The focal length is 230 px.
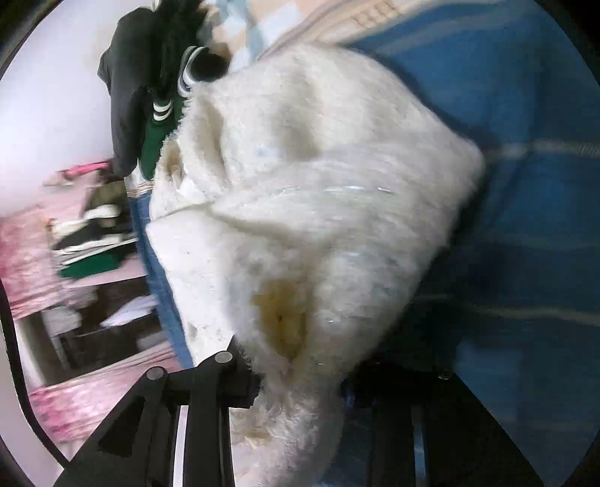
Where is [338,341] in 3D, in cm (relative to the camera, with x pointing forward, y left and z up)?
(8.3, -1.6, -3.3)

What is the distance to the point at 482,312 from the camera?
9.8 cm

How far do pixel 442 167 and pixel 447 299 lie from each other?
0.252 feet

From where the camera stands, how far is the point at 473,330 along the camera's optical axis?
0.338 feet

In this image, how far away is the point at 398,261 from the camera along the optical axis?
0.084 meters

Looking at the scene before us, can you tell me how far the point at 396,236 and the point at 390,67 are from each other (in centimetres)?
11.3

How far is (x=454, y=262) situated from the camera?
10.7cm

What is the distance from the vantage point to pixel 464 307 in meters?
0.107

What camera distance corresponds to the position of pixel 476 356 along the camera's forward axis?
0.333 feet

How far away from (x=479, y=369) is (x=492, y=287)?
57 millimetres

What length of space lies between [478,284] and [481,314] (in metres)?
0.019

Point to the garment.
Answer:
[308,195]

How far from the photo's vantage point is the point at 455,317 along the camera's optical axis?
0.367ft

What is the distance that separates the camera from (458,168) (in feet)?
0.262

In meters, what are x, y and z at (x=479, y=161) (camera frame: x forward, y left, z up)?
(0.078, -0.086, 0.044)
